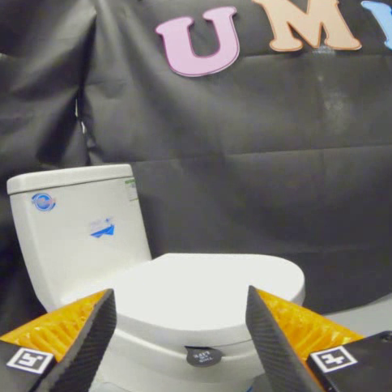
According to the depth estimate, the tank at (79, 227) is 552 millimeters from the camera.
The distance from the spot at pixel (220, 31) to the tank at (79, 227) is 816 millimeters.
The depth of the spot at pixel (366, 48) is 612 millimeters.
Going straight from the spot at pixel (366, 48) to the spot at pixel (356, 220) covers 667 millimeters.
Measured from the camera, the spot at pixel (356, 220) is 731 millimeters away.
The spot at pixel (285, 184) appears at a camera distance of 773 millimeters.
